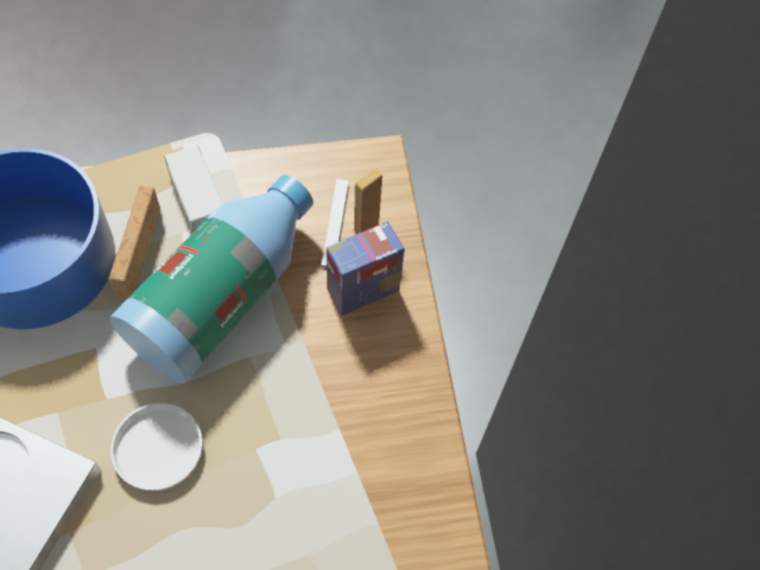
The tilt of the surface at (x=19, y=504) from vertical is 90 degrees.
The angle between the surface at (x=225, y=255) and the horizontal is 15 degrees.
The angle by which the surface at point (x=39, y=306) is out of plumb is 1 degree.
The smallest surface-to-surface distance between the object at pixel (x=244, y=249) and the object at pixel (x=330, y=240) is 2.2 centimeters.
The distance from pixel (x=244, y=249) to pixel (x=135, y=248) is 8.4 centimeters.
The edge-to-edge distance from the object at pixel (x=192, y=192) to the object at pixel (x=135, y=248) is 1.4 centimeters.
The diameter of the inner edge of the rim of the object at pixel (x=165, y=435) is 5.2 centimeters.
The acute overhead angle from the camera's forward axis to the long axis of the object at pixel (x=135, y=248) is 4 degrees.
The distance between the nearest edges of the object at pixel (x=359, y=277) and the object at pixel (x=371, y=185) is 2.6 centimeters.
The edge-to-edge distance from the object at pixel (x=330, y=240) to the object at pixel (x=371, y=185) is 0.9 centimeters.
